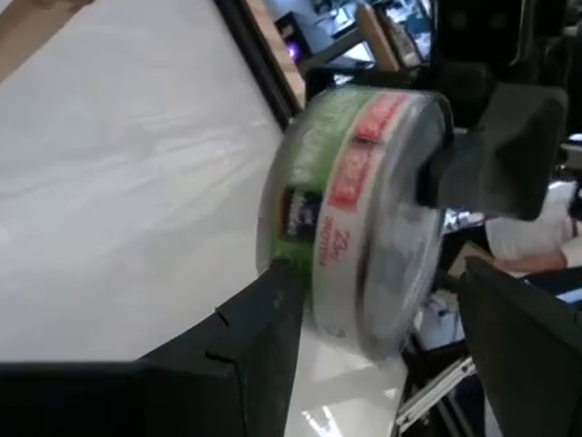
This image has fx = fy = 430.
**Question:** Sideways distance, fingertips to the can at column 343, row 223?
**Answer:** left by 0.009m

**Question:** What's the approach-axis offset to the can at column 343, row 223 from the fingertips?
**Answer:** 0.015m

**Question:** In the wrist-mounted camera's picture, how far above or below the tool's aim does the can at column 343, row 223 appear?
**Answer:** up by 0.010m

